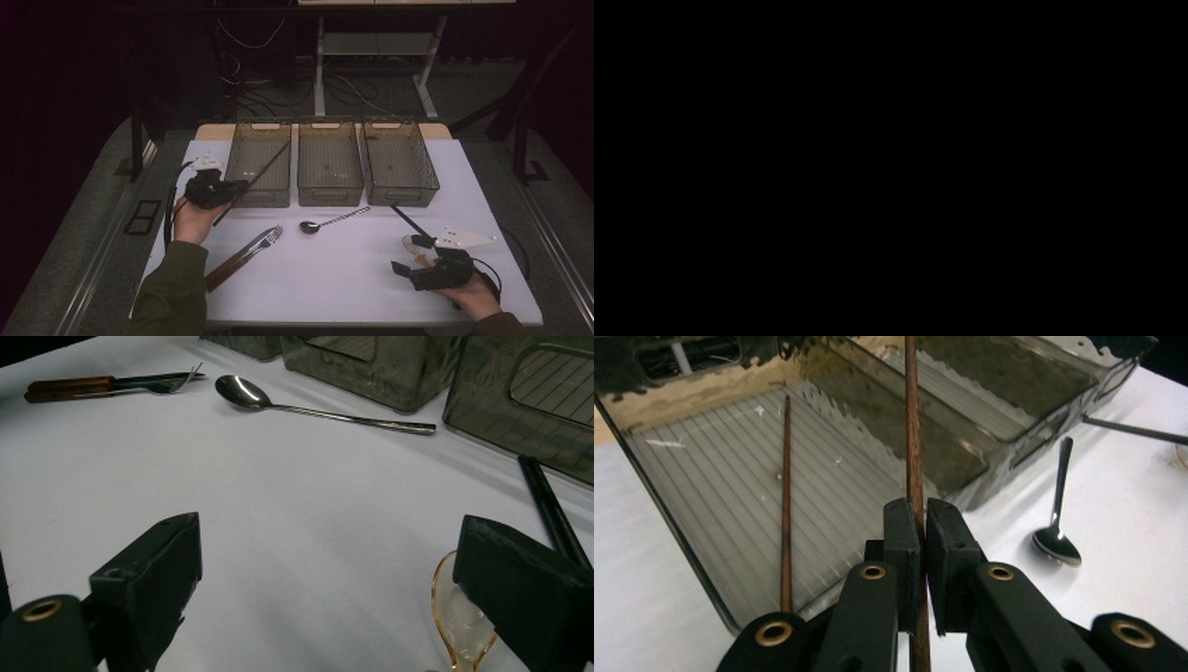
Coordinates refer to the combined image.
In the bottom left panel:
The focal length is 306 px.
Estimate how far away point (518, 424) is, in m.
0.172
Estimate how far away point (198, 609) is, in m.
0.148
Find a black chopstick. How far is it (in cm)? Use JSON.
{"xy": [546, 504], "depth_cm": 15.8}
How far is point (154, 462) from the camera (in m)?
0.233
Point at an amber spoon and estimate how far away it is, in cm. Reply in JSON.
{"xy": [459, 616], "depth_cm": 13.0}
